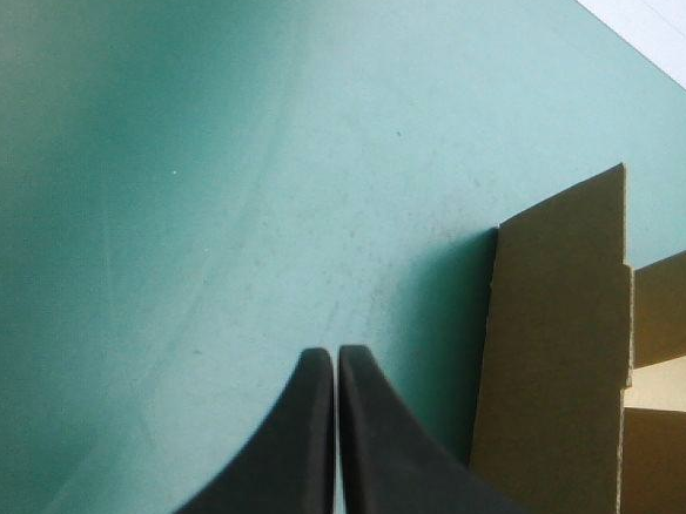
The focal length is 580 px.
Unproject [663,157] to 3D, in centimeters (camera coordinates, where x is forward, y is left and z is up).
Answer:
(50.8, -27.4, 8.6)

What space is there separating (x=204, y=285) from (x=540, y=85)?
1.047ft

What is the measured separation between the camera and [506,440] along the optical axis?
0.999 feet

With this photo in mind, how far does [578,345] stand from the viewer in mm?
275

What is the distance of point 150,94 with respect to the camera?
1.005ft

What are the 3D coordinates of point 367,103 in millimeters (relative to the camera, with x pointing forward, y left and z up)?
(373, -16, 99)

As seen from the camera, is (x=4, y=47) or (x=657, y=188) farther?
(x=657, y=188)

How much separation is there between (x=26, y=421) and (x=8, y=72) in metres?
0.163

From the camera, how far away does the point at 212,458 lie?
27.1cm

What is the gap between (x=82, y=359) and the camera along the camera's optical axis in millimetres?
257

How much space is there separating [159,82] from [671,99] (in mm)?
463

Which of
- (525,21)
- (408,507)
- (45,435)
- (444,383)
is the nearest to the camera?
(408,507)

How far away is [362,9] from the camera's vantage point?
39.5 cm

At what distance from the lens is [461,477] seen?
0.241 ft

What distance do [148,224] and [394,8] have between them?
0.242m

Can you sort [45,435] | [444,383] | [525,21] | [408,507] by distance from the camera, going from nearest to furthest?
[408,507], [45,435], [444,383], [525,21]

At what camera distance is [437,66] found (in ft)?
1.355

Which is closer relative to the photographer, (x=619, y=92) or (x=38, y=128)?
(x=38, y=128)

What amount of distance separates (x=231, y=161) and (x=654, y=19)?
1.555 feet

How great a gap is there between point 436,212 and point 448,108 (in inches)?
3.27

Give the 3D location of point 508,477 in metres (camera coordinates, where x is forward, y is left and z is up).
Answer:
(0.292, -0.080, -0.108)

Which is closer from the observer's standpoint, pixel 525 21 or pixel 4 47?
pixel 4 47

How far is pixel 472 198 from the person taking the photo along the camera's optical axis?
393mm
